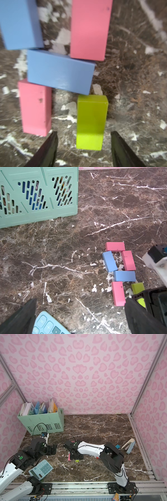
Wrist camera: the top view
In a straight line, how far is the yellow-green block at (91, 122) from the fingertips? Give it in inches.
about 0.6 in
